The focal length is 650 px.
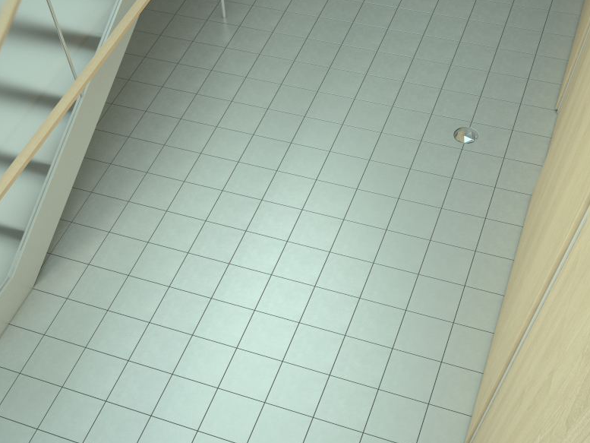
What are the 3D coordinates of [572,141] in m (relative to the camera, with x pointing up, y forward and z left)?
(0.35, 3.35, -1.31)

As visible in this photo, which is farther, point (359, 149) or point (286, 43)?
point (286, 43)

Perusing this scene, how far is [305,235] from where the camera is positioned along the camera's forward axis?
487cm

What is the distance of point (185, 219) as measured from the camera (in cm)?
502

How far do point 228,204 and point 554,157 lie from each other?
89.1 inches

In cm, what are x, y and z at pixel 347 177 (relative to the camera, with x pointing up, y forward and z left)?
(31, 526, -40)

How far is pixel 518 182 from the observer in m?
5.17

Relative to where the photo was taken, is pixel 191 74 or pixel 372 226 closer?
pixel 372 226

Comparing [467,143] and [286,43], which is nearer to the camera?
[467,143]

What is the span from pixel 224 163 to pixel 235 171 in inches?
4.8

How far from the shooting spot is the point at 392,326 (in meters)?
4.30

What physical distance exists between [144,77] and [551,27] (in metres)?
3.56

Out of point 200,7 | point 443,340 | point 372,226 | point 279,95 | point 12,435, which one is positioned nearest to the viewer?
point 12,435

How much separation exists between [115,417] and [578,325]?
305 cm

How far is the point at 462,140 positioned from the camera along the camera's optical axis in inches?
217

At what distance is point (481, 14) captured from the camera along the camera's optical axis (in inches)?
260

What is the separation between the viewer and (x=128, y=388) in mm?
4014

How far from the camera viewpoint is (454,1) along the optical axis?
6.76 metres

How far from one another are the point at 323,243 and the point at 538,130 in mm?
2027

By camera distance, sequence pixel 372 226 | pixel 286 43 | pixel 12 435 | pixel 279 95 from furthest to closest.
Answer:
pixel 286 43 → pixel 279 95 → pixel 372 226 → pixel 12 435

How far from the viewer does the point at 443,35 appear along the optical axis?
6.42 metres

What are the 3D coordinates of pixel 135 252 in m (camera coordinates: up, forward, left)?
(-0.22, 4.81, 1.16)

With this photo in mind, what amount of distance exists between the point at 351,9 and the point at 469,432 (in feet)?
14.4
